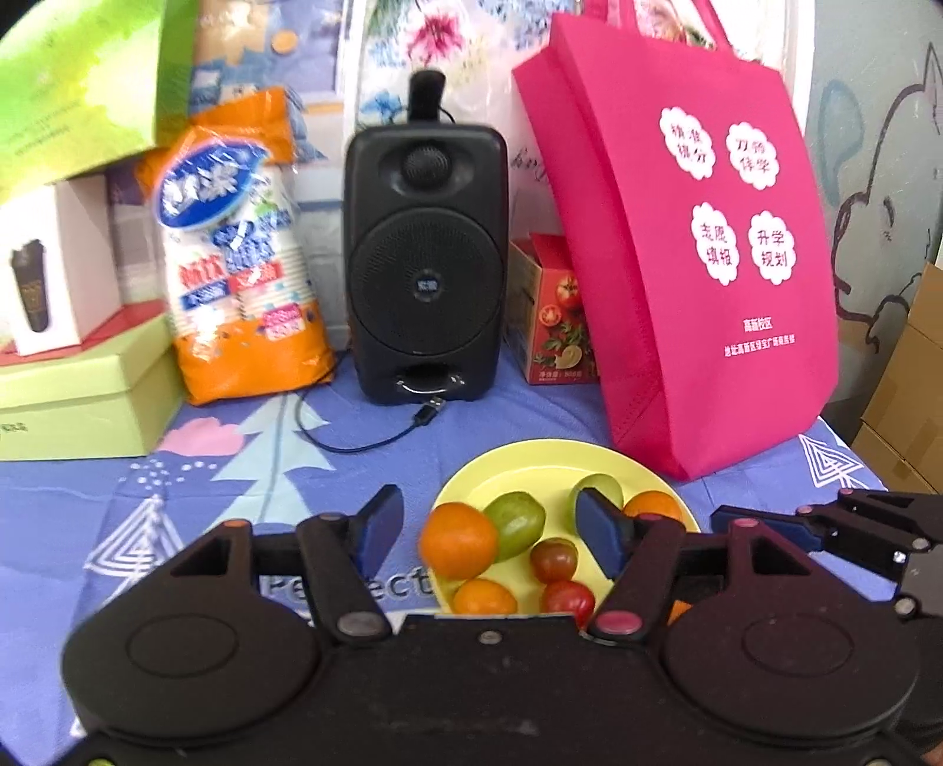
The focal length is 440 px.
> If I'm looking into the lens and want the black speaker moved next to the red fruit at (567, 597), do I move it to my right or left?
left
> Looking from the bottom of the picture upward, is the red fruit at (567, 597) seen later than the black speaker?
no
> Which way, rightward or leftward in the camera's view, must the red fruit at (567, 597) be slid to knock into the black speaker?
leftward
